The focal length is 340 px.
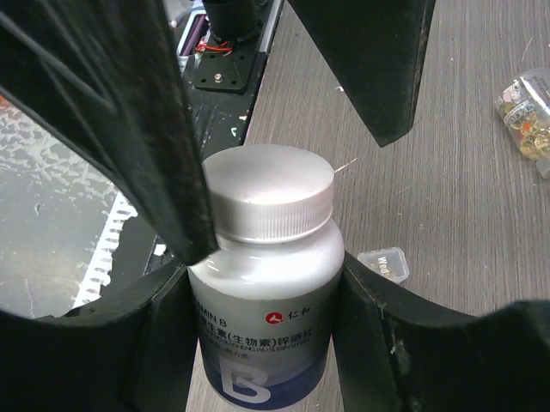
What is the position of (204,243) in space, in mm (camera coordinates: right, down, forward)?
(-14, 7, 71)

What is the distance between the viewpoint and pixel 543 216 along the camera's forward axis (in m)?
0.304

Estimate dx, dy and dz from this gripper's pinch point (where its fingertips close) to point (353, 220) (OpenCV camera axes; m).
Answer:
(0.084, -0.008, 0.181)

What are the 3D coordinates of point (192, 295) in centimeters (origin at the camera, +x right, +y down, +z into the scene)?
(-2.5, 2.8, 11.1)

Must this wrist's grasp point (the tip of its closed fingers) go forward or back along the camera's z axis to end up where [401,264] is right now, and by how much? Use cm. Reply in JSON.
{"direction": "forward", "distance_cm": 13.7}

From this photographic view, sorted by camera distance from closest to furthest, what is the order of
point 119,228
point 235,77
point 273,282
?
point 273,282 → point 119,228 → point 235,77

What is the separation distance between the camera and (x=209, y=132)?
0.396 m

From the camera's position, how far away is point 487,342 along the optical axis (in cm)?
4.0

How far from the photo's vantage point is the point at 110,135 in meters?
0.065

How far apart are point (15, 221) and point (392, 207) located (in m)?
0.420

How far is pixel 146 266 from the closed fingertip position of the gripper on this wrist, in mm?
234

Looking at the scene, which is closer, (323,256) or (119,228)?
(323,256)

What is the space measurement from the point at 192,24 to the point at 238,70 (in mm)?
127

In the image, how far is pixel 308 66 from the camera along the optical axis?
1.351ft

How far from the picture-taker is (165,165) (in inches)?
2.32

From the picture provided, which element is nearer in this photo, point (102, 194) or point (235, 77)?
point (102, 194)

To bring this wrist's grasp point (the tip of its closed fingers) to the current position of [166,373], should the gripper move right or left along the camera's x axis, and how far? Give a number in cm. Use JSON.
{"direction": "left", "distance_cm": 2.6}

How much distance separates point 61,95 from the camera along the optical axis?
7.2 centimetres

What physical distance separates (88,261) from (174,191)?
34.6 centimetres

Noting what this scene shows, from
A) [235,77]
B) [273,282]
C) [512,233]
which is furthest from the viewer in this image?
[235,77]

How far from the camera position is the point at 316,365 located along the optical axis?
11.4 cm

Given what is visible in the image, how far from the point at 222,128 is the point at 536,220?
1.082 ft

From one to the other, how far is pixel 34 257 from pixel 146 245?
0.131 meters

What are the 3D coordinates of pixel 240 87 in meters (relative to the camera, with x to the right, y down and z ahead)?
(-0.036, -0.147, 0.405)

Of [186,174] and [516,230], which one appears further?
[516,230]

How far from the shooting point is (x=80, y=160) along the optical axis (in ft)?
1.335

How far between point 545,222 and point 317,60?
0.295 meters
